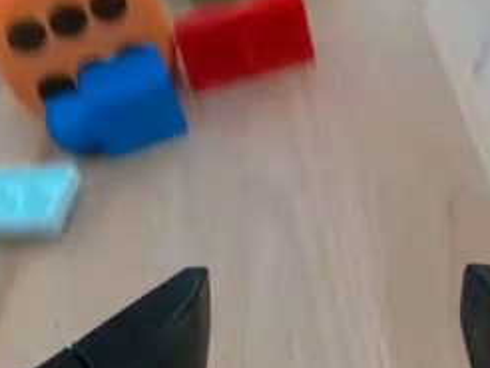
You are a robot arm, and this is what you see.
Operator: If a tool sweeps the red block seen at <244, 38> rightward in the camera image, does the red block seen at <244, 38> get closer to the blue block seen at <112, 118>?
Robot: no
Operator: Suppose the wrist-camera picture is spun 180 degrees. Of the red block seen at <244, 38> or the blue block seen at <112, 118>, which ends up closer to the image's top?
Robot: the blue block
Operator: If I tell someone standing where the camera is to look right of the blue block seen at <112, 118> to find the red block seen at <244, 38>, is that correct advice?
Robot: yes
